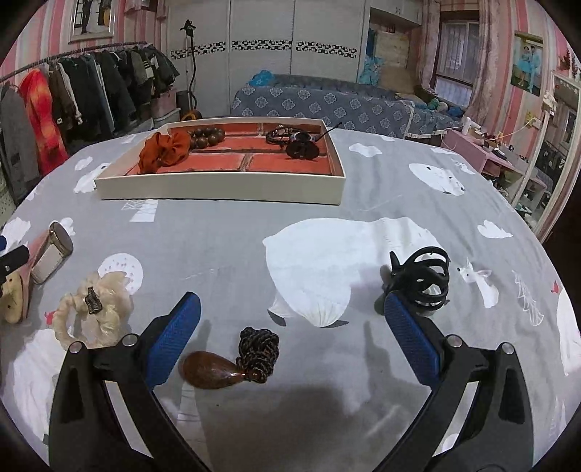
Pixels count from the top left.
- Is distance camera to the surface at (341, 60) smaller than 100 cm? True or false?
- False.
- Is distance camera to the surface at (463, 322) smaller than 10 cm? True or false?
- False.
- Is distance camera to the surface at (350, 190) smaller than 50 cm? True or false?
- True.
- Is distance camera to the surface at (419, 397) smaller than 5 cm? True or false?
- False.
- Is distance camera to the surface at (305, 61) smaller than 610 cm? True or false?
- True.
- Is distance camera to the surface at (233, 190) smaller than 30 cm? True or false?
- True.
